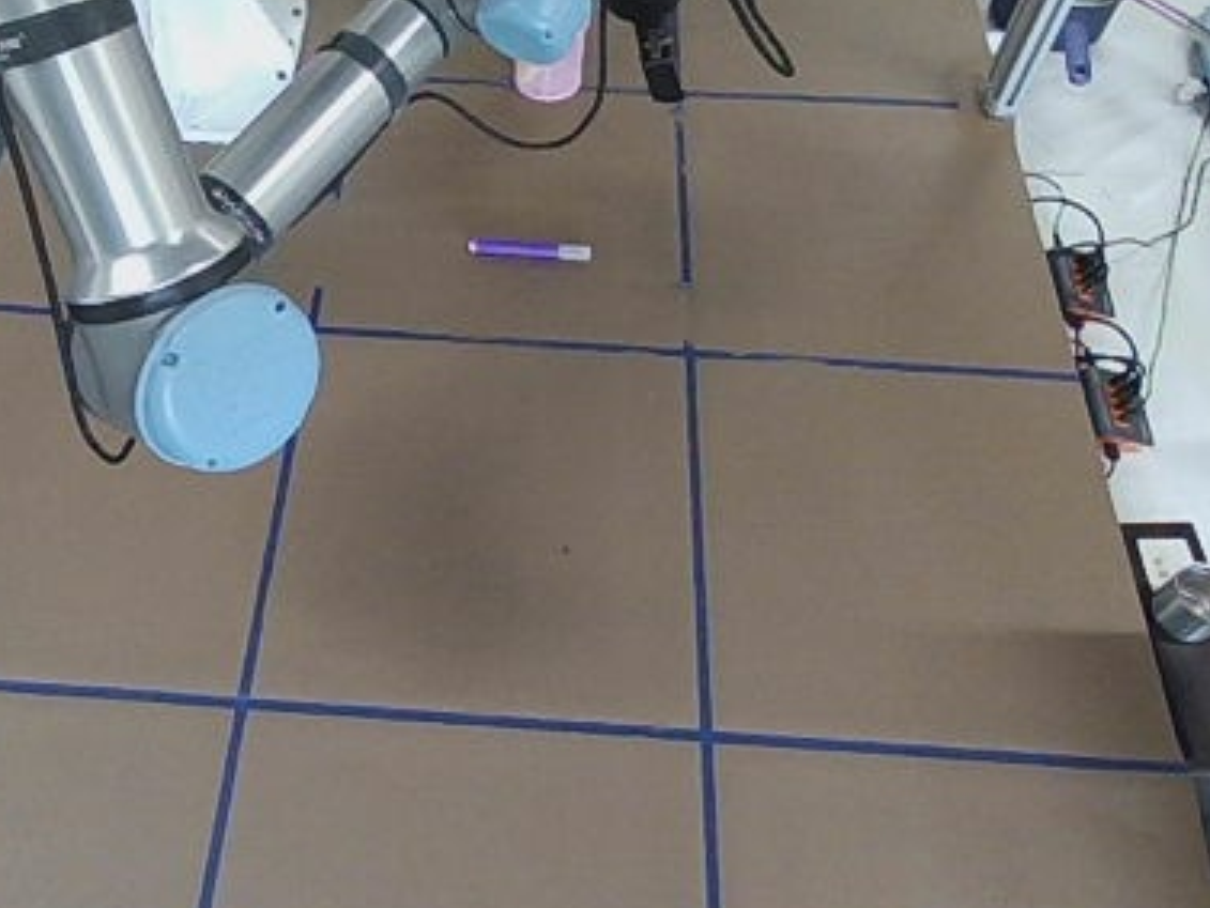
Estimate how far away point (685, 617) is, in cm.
106.8
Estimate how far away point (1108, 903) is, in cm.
93.2
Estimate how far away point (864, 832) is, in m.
0.962
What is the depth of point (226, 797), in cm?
97.8
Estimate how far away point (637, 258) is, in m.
1.313
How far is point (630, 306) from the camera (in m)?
1.272
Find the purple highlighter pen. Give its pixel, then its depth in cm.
(502, 248), 131.4 cm
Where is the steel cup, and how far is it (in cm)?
(1192, 604), 108.4 cm
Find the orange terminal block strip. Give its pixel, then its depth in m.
(1115, 393), 1.289 m
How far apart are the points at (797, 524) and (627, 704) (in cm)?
24.6
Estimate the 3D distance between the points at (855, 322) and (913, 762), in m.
0.468
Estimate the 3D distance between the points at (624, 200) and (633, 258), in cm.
8.6
